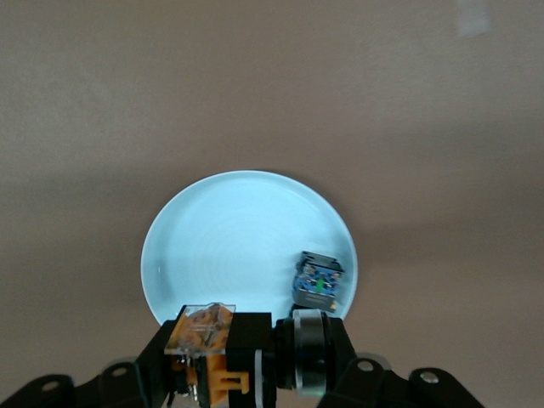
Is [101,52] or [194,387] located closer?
[194,387]

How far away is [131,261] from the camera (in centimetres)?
29.6

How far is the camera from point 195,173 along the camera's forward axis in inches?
10.92

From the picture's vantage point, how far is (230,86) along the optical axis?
26.1 cm

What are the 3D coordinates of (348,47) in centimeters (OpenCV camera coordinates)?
(5.7, -12.5, 25.5)

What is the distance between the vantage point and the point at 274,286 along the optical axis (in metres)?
0.300

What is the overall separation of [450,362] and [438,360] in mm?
13

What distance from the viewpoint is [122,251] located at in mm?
293

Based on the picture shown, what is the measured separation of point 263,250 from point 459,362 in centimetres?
23.0

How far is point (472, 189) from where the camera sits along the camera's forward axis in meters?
0.284

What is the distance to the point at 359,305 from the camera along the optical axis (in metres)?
0.310

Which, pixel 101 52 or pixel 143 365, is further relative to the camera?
pixel 101 52

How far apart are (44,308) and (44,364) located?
0.061 m

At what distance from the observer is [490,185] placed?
0.283 meters

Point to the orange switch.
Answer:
(222, 356)

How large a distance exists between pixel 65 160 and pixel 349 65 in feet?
0.807

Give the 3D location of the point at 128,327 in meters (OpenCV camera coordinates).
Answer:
(-0.139, 0.114, 0.312)

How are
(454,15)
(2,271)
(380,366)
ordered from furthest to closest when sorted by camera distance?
1. (2,271)
2. (454,15)
3. (380,366)
